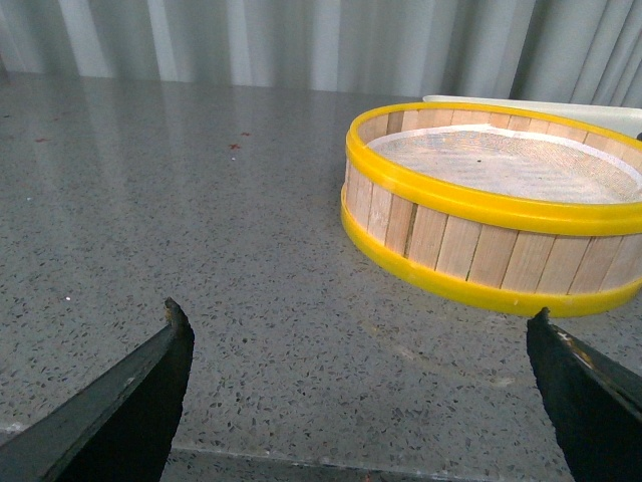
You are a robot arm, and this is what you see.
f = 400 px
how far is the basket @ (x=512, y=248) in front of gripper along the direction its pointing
9.8cm
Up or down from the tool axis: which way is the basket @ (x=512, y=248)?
down
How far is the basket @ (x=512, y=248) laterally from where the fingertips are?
8.9cm to the right
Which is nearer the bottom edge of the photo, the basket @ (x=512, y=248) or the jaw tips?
the jaw tips
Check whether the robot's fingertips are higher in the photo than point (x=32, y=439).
yes
